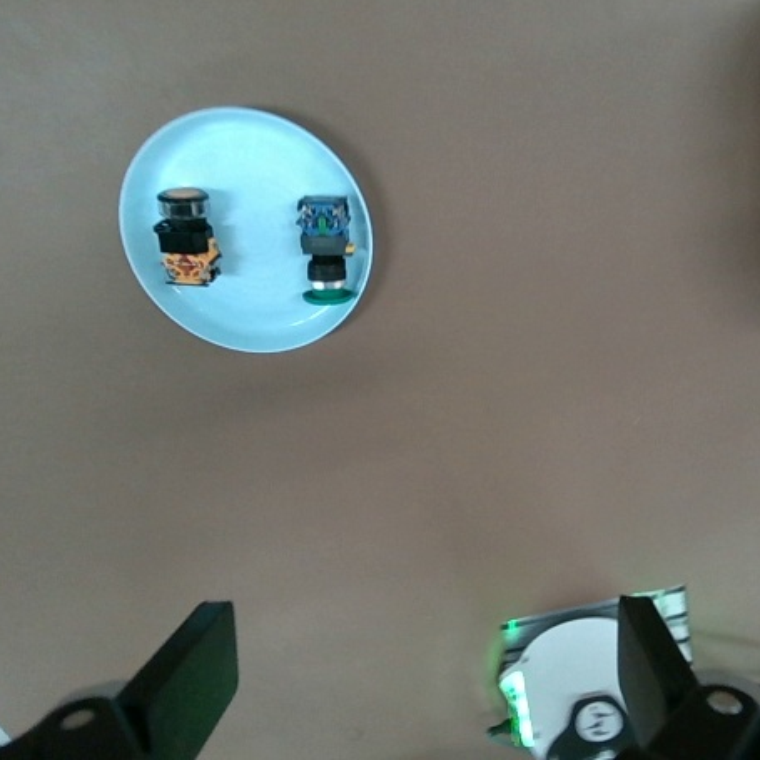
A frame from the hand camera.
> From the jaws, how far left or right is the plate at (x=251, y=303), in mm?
168 millimeters to the left
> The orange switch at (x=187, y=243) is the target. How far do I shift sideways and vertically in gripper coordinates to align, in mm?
195 millimeters to the left, 125 millimeters up
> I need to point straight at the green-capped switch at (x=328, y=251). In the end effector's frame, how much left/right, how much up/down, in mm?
95 millimeters to the left, 119 millimeters up
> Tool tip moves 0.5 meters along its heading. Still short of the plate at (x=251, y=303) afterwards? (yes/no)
No
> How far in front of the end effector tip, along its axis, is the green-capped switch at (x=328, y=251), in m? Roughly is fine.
Around 0.32 meters
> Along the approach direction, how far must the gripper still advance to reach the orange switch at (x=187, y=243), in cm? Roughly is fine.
Around 31 centimeters
